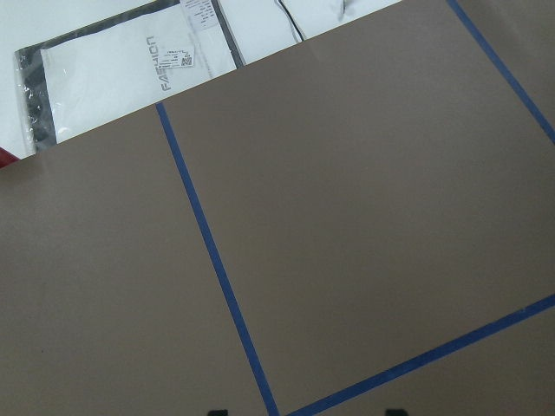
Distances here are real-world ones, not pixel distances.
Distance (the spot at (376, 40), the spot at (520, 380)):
41.4 centimetres.
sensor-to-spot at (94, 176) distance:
49.0 centimetres.
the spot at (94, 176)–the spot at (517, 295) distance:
48.6 centimetres.
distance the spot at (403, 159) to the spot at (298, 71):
17.3 centimetres.
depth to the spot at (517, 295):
40.2 centimetres.
